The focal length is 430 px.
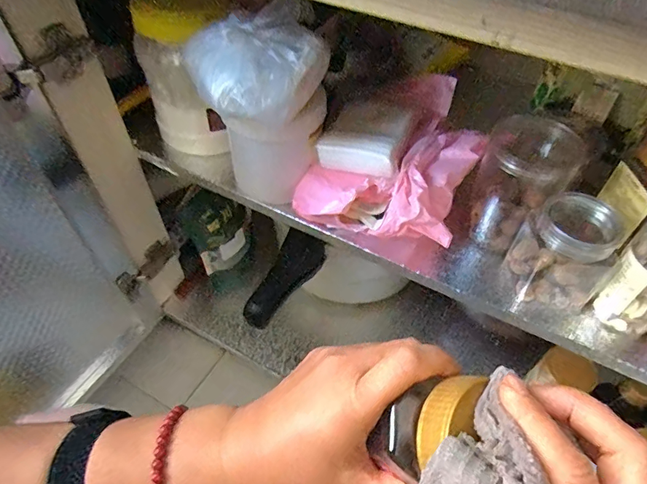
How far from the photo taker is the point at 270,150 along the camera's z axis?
44.9 centimetres

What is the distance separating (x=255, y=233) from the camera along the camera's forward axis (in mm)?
763

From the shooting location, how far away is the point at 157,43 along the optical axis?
0.470 m

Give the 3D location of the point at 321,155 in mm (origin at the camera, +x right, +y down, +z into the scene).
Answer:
(-2, -92, 454)

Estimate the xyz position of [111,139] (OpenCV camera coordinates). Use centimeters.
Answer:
(-28.5, -13.9, 57.9)

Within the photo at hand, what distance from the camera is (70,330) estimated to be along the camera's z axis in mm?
832

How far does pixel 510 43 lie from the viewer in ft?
0.620

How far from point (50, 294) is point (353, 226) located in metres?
0.635

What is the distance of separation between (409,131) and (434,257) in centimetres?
14.6

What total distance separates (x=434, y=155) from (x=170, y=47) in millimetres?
315

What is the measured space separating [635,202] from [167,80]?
51.1 cm

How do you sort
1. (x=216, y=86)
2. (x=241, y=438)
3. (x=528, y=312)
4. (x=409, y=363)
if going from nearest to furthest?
1. (x=409, y=363)
2. (x=241, y=438)
3. (x=216, y=86)
4. (x=528, y=312)

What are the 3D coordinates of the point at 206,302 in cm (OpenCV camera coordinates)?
(-20.8, 10.7, 76.4)

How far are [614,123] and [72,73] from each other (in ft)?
2.058

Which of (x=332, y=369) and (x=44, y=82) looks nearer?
(x=332, y=369)

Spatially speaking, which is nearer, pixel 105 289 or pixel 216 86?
pixel 216 86

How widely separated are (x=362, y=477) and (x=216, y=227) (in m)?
0.519

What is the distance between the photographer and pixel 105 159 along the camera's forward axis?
59.1 cm

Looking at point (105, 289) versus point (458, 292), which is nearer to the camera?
point (458, 292)

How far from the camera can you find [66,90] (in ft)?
1.533

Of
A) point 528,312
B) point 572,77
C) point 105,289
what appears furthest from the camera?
point 105,289

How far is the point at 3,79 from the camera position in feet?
1.342

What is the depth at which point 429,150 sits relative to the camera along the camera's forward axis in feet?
1.493
